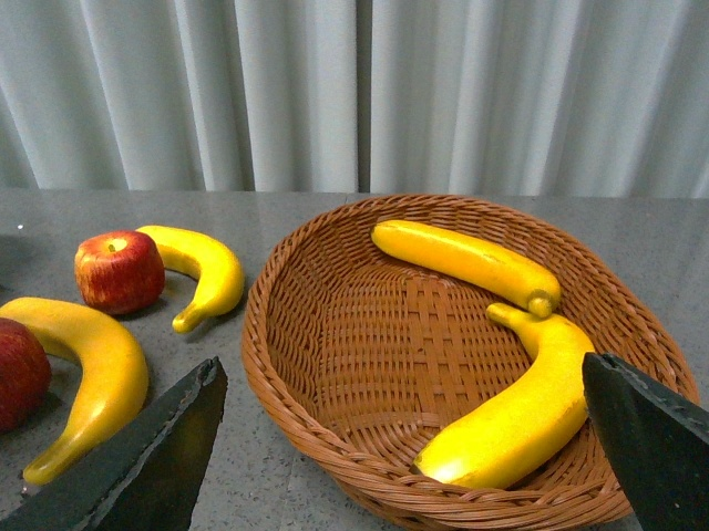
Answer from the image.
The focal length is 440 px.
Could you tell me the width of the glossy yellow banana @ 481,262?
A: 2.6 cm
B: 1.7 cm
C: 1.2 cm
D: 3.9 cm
D
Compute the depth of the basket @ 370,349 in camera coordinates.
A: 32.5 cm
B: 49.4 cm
A
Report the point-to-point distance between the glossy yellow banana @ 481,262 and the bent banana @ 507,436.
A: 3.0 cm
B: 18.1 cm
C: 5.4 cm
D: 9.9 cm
B
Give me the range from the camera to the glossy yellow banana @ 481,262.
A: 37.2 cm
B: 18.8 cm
A
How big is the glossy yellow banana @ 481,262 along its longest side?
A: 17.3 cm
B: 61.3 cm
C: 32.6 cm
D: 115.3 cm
A
